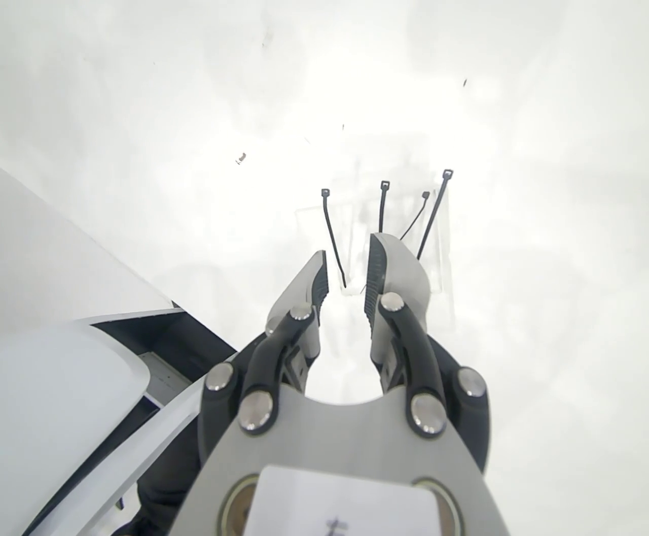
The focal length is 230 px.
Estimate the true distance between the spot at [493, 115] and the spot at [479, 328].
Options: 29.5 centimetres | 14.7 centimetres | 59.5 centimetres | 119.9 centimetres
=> 14.7 centimetres
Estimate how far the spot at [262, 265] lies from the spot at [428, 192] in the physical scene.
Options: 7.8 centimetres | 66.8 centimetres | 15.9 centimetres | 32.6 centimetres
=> 15.9 centimetres
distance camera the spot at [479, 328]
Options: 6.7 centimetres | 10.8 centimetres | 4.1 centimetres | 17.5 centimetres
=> 17.5 centimetres
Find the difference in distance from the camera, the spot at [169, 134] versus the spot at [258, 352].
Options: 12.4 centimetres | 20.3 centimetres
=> 12.4 centimetres
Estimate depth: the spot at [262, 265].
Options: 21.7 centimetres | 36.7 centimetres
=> 21.7 centimetres
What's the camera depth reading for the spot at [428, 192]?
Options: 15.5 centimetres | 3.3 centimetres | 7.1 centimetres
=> 15.5 centimetres
